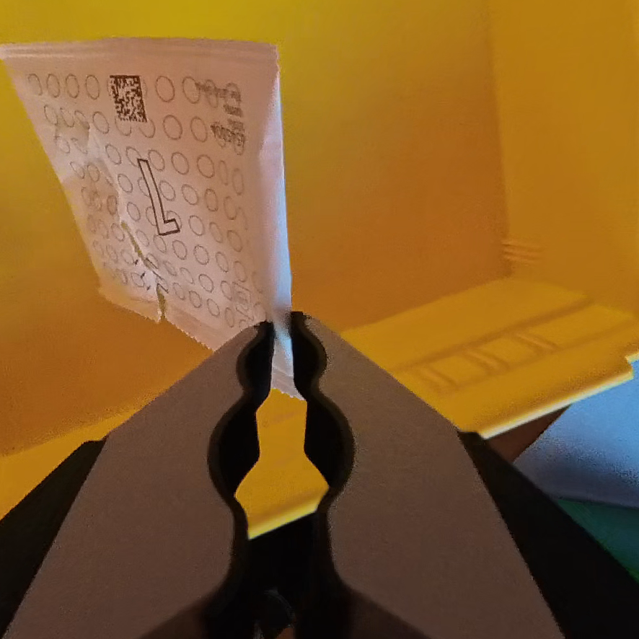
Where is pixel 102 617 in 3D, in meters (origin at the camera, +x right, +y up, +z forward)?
(-0.026, -0.036, 0.063)

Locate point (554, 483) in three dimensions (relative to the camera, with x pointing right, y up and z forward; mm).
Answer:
(139, -101, 344)

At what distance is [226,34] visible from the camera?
0.235 meters

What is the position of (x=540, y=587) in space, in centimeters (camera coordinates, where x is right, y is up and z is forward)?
(2.7, -3.4, 7.0)

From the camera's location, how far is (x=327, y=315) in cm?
28.0

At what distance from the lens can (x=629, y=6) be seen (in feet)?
0.710

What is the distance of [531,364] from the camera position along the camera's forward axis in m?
0.231

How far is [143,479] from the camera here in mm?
84

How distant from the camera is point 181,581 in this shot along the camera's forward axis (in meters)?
0.068

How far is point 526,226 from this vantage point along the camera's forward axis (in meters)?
0.290

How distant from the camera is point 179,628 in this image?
0.063m

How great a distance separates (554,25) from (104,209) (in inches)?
7.34

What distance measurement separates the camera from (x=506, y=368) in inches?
9.14
